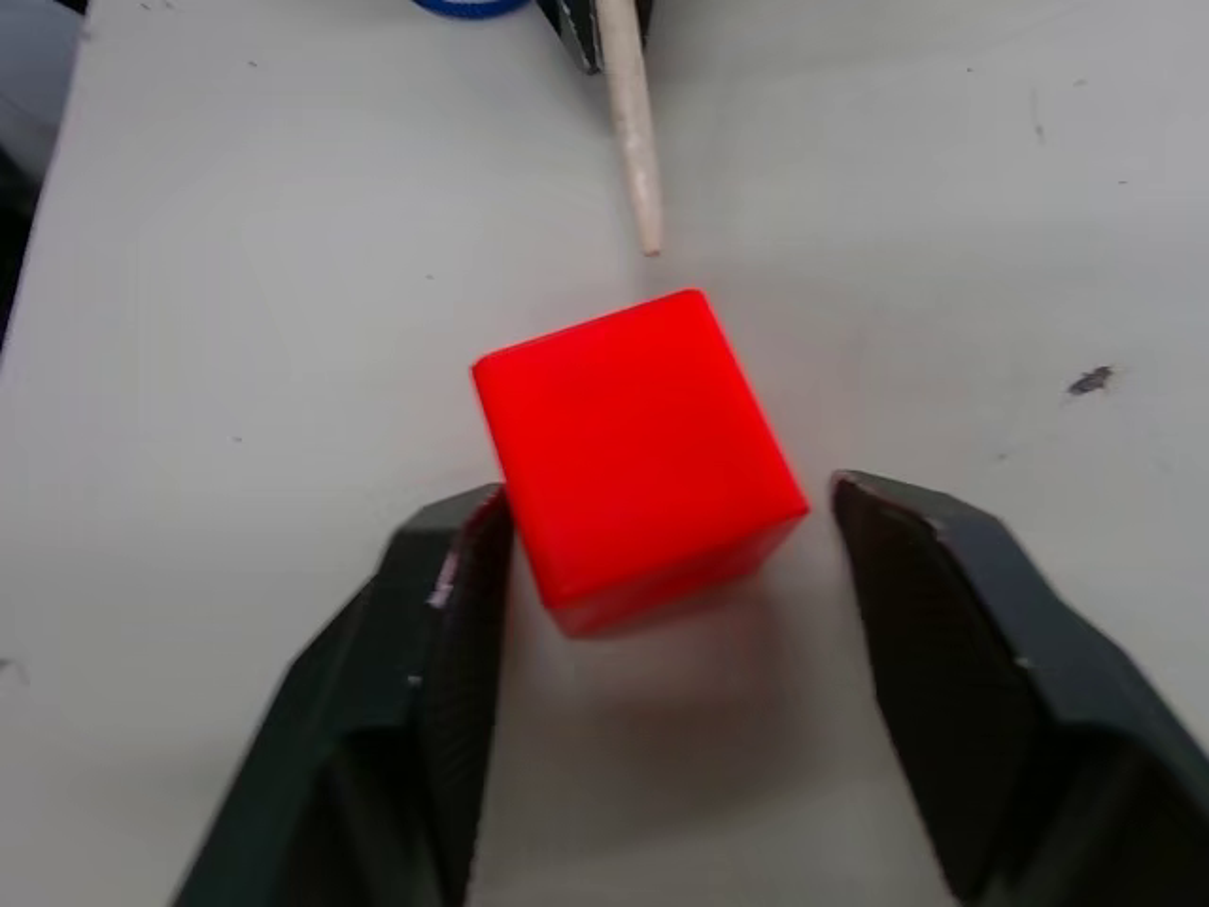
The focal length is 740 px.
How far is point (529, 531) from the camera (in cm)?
7.5
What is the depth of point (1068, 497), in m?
0.097
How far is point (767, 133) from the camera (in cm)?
12.0
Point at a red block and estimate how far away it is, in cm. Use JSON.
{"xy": [652, 490], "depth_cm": 7.6}
